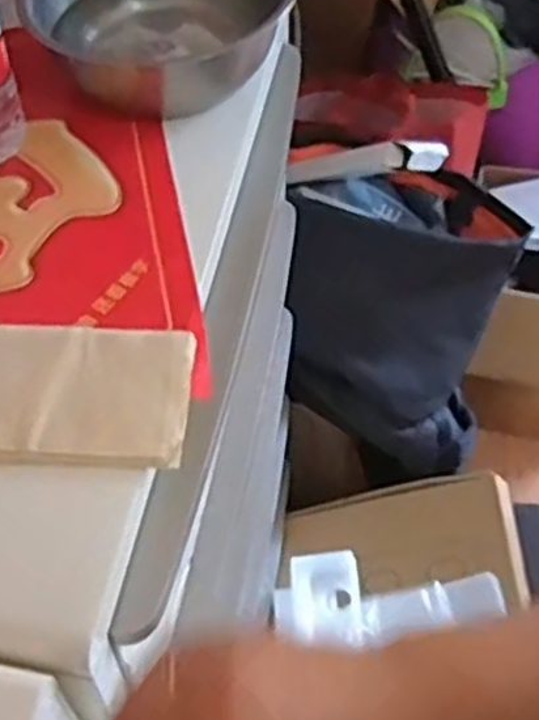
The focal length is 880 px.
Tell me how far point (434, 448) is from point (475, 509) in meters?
0.103

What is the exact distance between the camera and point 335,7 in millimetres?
1531

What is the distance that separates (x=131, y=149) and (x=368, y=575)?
0.719 m

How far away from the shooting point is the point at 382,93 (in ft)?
4.698

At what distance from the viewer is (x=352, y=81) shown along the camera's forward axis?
1456mm

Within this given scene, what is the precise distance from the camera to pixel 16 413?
19.21 inches

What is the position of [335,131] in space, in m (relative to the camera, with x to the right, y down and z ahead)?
(0.092, -0.323, 1.253)

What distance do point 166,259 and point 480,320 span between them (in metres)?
0.713

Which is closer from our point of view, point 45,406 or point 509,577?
point 45,406

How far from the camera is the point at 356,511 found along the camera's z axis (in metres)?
1.218

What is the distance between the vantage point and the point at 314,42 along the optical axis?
5.154 feet

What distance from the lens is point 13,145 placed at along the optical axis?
64.0 centimetres

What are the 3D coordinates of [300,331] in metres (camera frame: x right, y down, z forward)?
(0.037, -0.035, 1.099)

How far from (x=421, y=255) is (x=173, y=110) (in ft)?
1.703

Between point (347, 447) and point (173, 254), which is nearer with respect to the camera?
point (173, 254)

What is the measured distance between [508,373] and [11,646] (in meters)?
1.110

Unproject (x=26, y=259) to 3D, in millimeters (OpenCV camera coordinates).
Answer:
(-161, -66, 570)

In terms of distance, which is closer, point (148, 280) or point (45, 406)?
point (45, 406)

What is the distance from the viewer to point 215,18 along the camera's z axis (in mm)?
702

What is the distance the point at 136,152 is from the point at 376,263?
0.504 meters

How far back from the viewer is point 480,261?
3.685ft

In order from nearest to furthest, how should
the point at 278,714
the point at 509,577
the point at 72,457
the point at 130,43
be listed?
the point at 278,714, the point at 72,457, the point at 130,43, the point at 509,577

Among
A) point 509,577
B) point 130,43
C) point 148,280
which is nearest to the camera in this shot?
point 148,280
